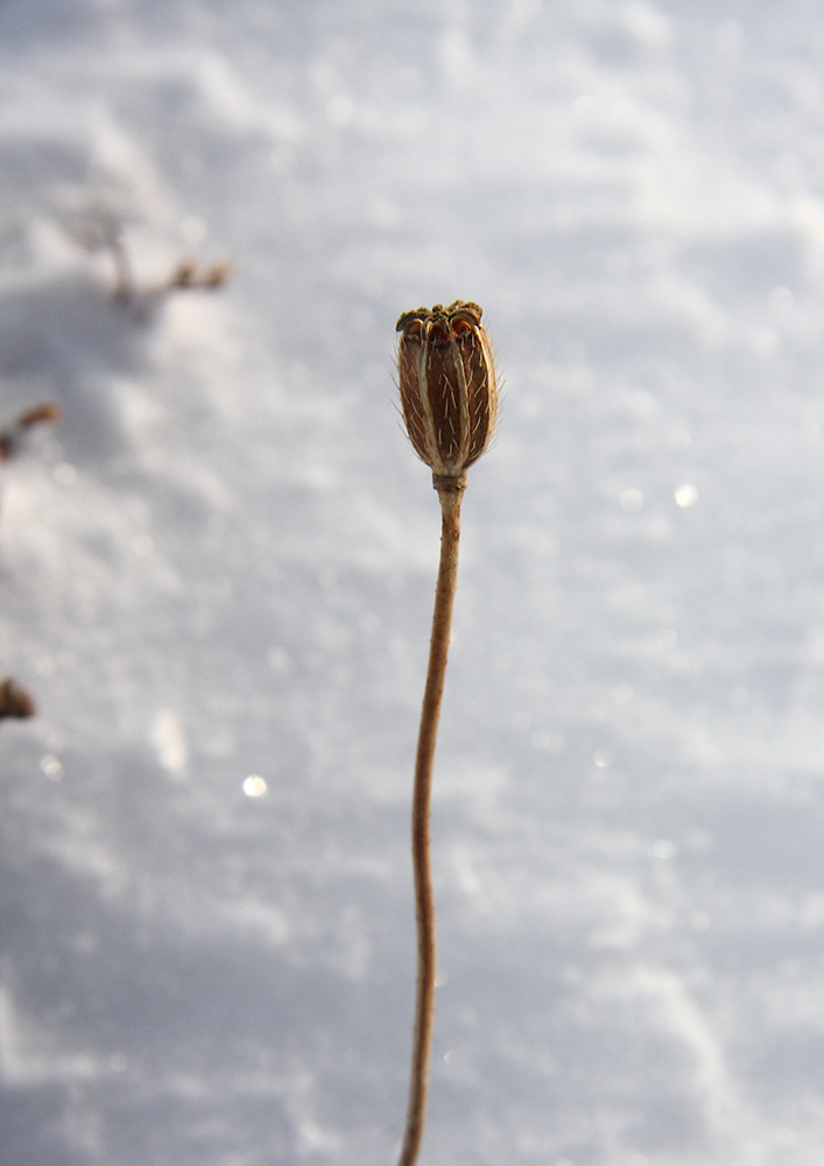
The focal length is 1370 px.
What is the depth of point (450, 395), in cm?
13.4
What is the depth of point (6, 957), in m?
0.18
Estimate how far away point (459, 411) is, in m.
0.14
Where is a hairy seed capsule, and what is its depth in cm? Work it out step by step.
Location: (446, 386)
Opposite edges: (439, 304), (453, 477)
Size in pixels = √((453 - 439)² + (477 - 304)²) = 174 px
Physical size ≈ 1.7 cm
Depth = focal length × physical size / size in pixels = 1370 × 1.7 / 174 = 13.4 cm
